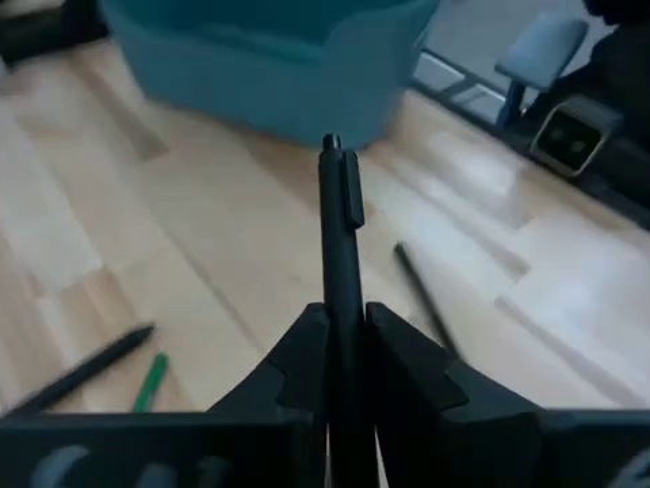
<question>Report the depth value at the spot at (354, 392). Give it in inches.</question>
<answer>4</answer>
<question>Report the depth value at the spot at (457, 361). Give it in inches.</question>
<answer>3</answer>
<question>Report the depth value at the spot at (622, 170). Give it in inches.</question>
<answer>13</answer>
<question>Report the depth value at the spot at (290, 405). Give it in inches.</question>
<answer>2</answer>
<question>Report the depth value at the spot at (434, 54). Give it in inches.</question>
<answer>91</answer>
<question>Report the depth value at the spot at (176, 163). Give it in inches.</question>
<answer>14</answer>
